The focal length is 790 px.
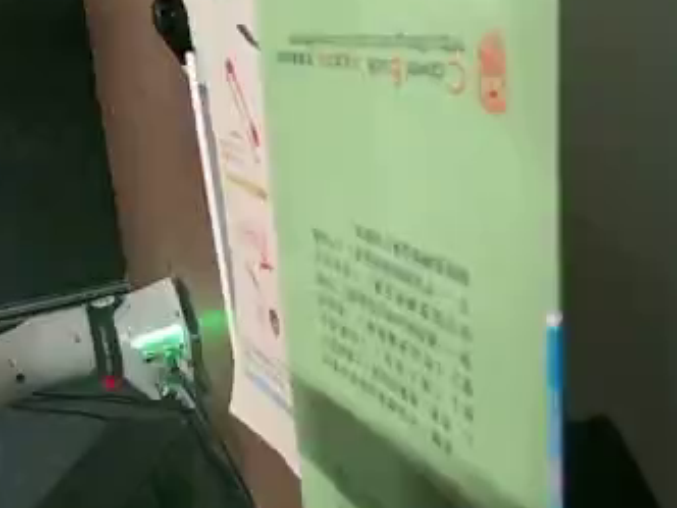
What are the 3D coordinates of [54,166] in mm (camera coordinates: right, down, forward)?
(-641, -202, 1841)

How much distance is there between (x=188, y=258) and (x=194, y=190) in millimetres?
169

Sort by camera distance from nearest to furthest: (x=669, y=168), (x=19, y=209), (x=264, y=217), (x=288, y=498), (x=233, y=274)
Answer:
(x=669, y=168)
(x=264, y=217)
(x=233, y=274)
(x=288, y=498)
(x=19, y=209)

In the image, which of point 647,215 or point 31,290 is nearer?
point 647,215

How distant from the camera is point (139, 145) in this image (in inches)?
56.61

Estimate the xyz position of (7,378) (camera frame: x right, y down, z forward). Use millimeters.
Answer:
(-477, 177, 1207)

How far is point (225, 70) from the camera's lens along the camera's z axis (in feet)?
1.226

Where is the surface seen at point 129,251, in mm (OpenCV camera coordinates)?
(-478, -8, 1878)

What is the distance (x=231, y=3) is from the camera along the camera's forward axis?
341 millimetres

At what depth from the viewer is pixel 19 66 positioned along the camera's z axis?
174.8cm

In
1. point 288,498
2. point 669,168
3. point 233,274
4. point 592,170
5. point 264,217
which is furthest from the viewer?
point 288,498

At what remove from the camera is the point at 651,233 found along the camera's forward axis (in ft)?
0.514

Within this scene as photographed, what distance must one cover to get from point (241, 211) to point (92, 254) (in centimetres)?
162.8

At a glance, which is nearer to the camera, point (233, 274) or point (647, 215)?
point (647, 215)

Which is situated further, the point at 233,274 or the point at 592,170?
the point at 233,274

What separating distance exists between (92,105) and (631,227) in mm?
1823

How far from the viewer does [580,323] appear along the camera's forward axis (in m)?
0.187

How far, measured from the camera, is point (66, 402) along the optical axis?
4.570 ft

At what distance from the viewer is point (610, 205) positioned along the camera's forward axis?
0.167 m

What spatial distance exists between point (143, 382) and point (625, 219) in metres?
1.234

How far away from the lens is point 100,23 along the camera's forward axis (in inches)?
62.81

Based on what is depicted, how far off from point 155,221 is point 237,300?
1.054m

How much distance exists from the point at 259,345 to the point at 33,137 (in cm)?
155.3
